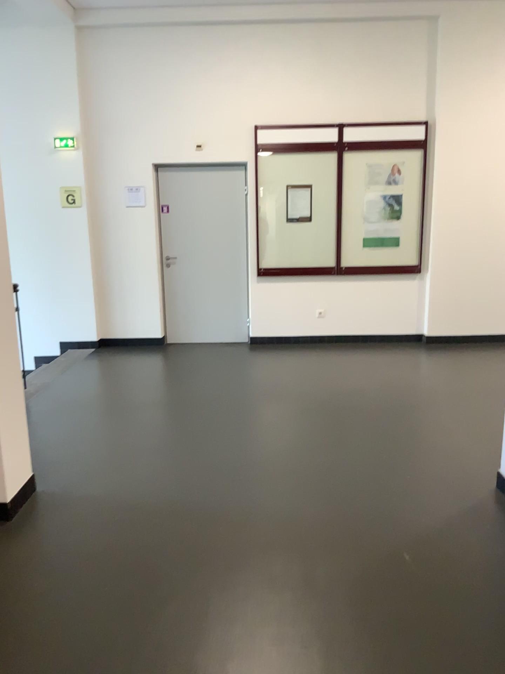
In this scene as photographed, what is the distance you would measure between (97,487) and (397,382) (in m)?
2.82

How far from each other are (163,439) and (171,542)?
3.98 ft

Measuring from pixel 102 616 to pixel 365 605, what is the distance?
98 cm

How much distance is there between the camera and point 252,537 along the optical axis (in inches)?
101

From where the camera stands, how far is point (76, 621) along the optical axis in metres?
2.06

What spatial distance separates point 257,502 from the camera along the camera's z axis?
288cm

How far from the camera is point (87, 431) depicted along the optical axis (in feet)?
12.6

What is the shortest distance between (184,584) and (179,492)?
2.55 ft

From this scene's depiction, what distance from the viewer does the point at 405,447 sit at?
3.55 meters

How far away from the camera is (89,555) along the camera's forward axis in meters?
2.45

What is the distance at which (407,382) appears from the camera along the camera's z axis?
489 cm

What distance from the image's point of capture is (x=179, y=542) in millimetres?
2543

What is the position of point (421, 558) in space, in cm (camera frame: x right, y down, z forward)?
(71, 95, 240)

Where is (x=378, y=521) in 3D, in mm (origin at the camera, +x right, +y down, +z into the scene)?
(600, 892, 2695)

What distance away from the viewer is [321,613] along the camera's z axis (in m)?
2.07

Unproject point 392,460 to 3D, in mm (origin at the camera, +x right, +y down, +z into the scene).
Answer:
(828, 752, 3363)
